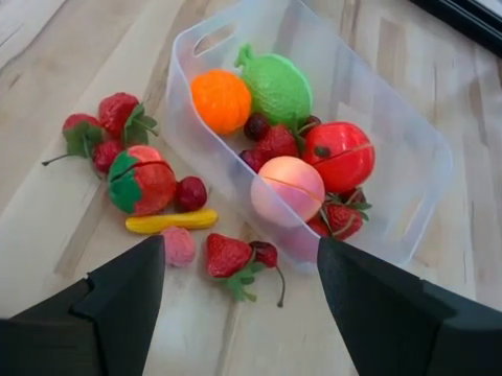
Input: Is the small strawberry near 108,149 closer to the image's left edge than to its right edge?
Output: yes
Input: Split the photo with one vertical cut so the small strawberry near 108,149 and the produce near 222,95 land in different parts: is the small strawberry near 108,149 in the left or right part?
Output: left
